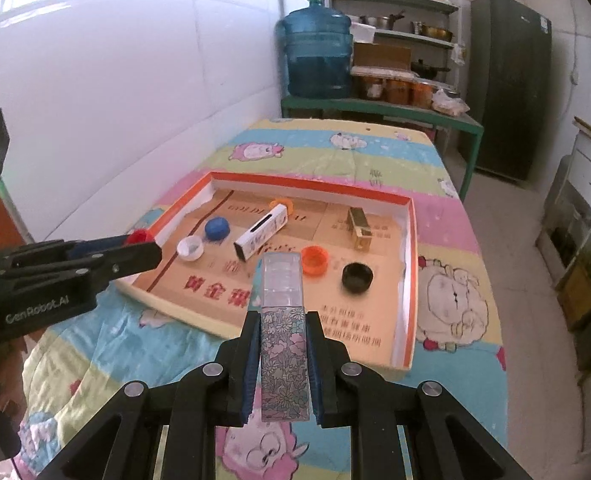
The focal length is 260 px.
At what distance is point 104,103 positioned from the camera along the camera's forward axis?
0.850 ft

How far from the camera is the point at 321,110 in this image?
1.01 m

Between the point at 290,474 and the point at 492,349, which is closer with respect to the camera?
the point at 290,474

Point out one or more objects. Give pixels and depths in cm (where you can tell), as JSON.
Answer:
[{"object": "flowered case", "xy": [284, 346], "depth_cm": 10.3}, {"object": "water jug", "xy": [317, 55]}]

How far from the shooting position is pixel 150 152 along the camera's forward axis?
37.7 centimetres

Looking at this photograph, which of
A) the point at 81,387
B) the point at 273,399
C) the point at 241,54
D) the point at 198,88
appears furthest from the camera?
the point at 241,54

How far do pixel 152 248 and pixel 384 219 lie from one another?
0.27m

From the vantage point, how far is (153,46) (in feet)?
1.00

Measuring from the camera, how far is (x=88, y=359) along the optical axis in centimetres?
18.2

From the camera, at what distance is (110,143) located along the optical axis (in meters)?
0.29

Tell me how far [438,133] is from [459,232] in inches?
75.21

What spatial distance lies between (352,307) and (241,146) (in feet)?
1.50

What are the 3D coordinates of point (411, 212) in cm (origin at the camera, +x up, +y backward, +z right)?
(3.5, -29.6, 14.1)

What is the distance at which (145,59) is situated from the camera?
0.30 m

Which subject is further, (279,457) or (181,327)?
(181,327)

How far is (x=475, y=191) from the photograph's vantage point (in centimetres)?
141.9

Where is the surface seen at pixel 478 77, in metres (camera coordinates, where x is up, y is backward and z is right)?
(1.179, -1.258, 1.322)

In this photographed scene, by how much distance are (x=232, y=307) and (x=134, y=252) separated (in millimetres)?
119
